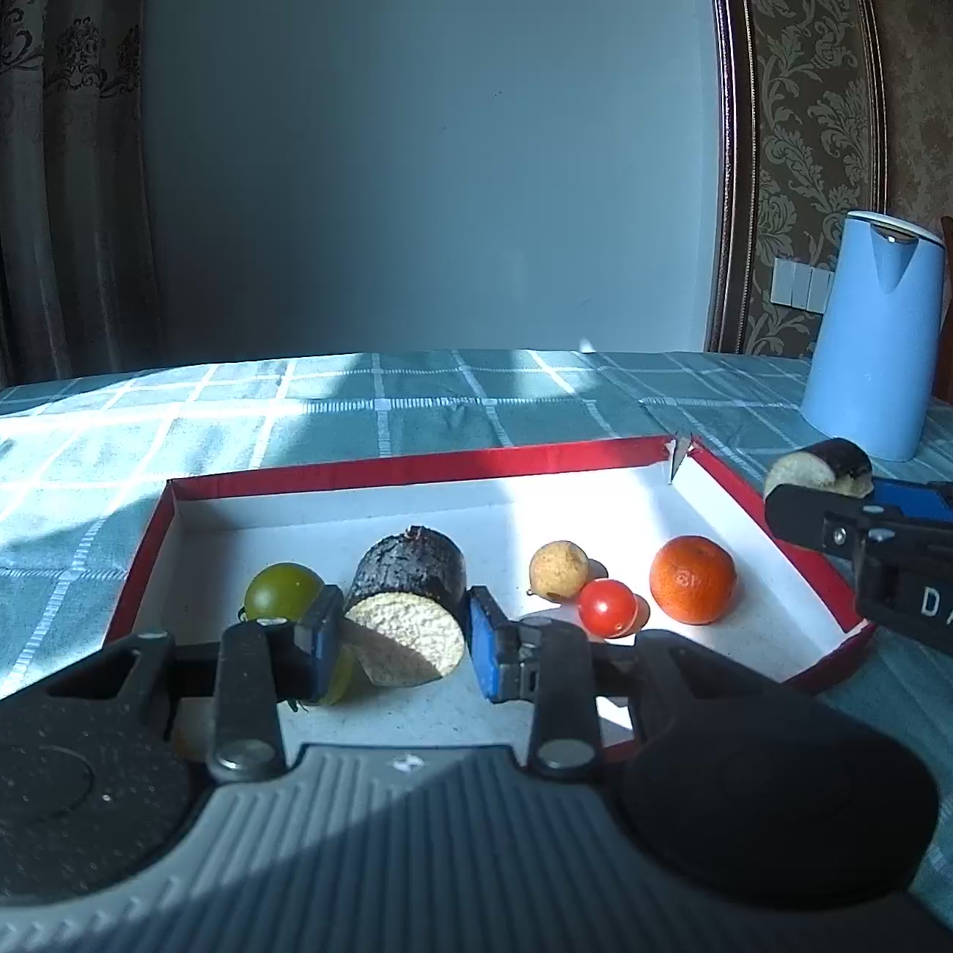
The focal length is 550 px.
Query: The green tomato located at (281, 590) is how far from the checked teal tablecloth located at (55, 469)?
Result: 27.5 cm
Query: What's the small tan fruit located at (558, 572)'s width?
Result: 2.7 cm
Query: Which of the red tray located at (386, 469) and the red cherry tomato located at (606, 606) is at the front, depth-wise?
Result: the red cherry tomato
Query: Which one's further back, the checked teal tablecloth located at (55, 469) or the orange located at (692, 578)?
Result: the checked teal tablecloth
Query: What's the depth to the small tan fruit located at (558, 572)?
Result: 23.3 cm
